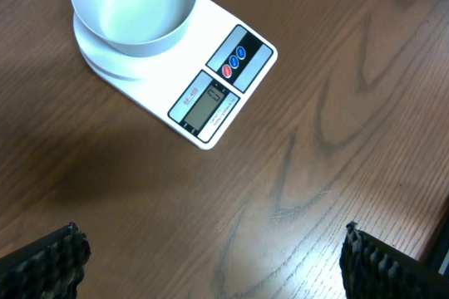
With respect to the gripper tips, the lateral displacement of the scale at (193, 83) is 3 cm left.
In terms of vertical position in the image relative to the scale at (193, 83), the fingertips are further down.
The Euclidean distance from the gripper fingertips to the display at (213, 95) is 23 cm.
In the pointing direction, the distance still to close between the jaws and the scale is 23 cm.
